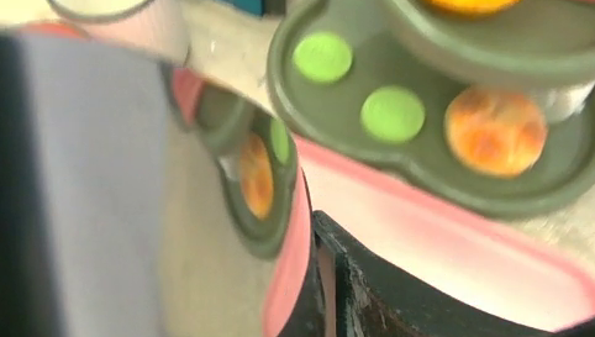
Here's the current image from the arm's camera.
Work out how far point column 438, row 196 is from the camera's viewpoint. [cm] Answer: about 37.6 cm
Is the separation between point column 354, row 198 and the camera under 20 cm? Reply YES or NO. Answer: NO
Measure how far point column 543, row 204 and point column 354, row 198 are from each other. [cm] Answer: about 12.2 cm
Give me the depth of point column 504, row 309. [cm] Answer: about 35.1 cm
Point column 503, row 159 — depth? [cm] Answer: about 36.5 cm
